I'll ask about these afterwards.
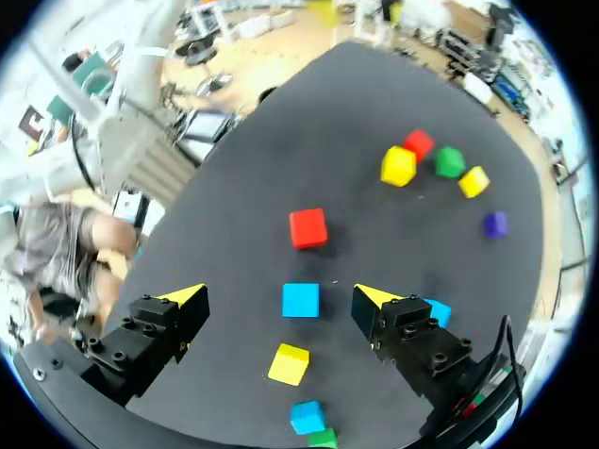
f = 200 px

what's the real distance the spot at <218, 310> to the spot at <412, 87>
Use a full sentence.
The straight-line distance between the spot at <218, 310> and the spot at <412, 87> is 19.3 in.

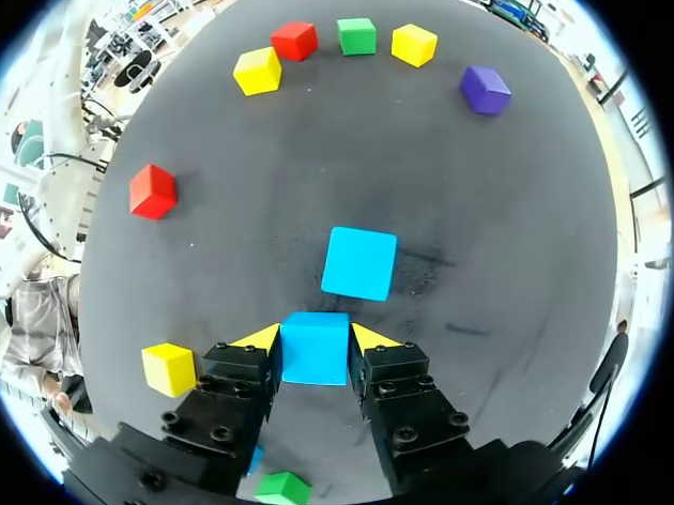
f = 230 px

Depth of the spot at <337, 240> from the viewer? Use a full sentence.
The image puts the spot at <337, 240> at a depth of 4.0 in.

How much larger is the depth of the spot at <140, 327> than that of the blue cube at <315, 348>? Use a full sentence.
The additional distance from the camera to the spot at <140, 327>, beyond the blue cube at <315, 348>, is 1.8 in.

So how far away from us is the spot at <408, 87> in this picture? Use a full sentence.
In this image, the depth of the spot at <408, 87> is roughly 5.5 in.

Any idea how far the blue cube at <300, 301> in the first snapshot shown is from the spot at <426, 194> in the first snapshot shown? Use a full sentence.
Between the blue cube at <300, 301> in the first snapshot shown and the spot at <426, 194> in the first snapshot shown, the distance is 7.8 in.

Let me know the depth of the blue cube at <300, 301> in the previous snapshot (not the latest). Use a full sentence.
The image puts the blue cube at <300, 301> in the previous snapshot (not the latest) at a depth of 6.4 in.

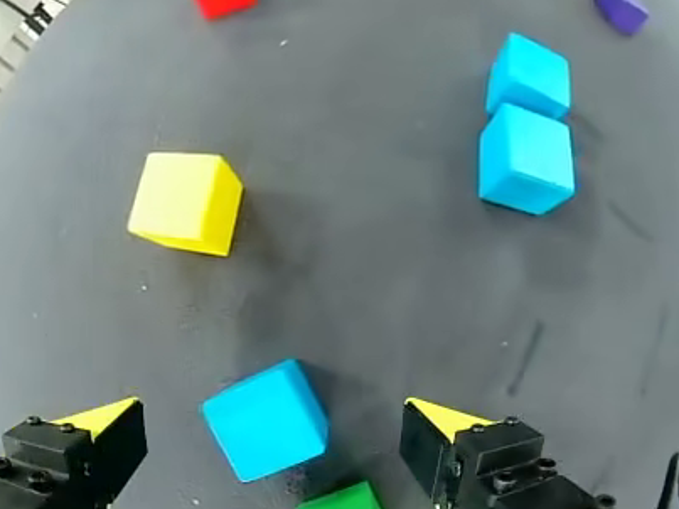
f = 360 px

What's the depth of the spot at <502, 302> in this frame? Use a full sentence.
From the look of it, the spot at <502, 302> is 5.1 in from the camera.

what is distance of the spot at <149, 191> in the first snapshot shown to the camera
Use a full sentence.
The z-distance from the camera to the spot at <149, 191> in the first snapshot shown is 16.7 in.

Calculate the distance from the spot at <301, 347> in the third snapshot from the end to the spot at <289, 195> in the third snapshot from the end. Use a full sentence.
The distance separating the spot at <301, 347> in the third snapshot from the end and the spot at <289, 195> in the third snapshot from the end is roughly 6.5 in.

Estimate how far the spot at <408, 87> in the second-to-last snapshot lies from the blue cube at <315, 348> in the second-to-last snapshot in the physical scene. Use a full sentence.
Between the blue cube at <315, 348> in the second-to-last snapshot and the spot at <408, 87> in the second-to-last snapshot, the distance is 7.5 in.

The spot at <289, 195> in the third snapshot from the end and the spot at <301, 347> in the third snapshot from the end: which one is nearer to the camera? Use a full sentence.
Between the spot at <289, 195> in the third snapshot from the end and the spot at <301, 347> in the third snapshot from the end, the lens is nearest to the spot at <301, 347> in the third snapshot from the end.

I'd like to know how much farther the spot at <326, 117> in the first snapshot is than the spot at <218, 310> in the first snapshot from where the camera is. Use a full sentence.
How much farther the spot at <326, 117> in the first snapshot is than the spot at <218, 310> in the first snapshot from the camera: 2.5 in.

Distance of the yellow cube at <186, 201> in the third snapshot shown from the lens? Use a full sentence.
From the lens, the yellow cube at <186, 201> in the third snapshot shown is about 4.2 in away.

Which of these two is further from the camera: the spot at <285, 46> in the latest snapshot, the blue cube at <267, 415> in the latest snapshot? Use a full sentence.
Measured from the camera, the farther of the spot at <285, 46> in the latest snapshot and the blue cube at <267, 415> in the latest snapshot is the spot at <285, 46> in the latest snapshot.

